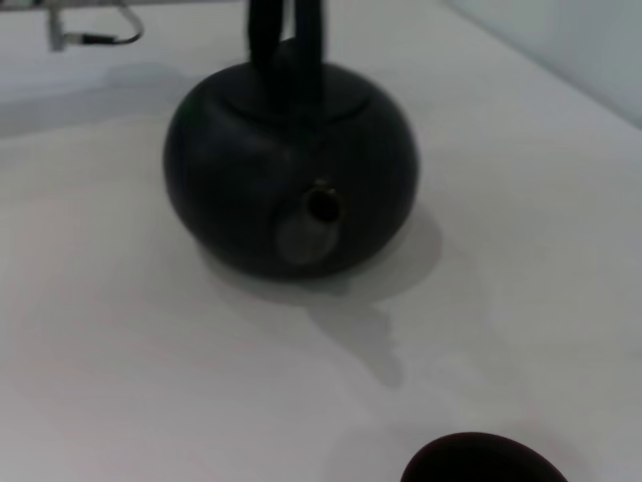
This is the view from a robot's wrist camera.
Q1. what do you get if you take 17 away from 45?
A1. 45 minus 17 is 28.

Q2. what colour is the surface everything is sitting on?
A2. white or pale grey

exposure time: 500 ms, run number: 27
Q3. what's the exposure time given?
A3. 500 ms

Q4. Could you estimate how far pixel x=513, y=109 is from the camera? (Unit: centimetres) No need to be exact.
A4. 50

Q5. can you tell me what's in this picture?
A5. a dark round teapot with a spout and a tall handle stands on a pale surface, with a black rounded shape at the bottom edge and a small metal fitting with a cable at the top left.

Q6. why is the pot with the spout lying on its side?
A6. it isn't, it's standing upright

